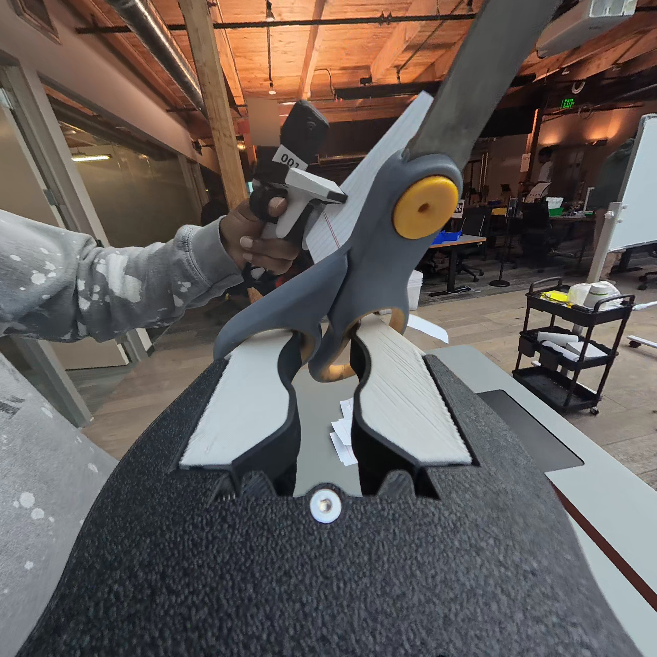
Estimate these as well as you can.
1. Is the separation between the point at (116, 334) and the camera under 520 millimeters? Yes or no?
Yes.
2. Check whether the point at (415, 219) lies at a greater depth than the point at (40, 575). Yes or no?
No.
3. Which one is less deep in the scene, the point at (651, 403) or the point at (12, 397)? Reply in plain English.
the point at (12, 397)
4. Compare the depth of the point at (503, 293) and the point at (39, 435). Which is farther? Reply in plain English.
Probably the point at (503, 293).
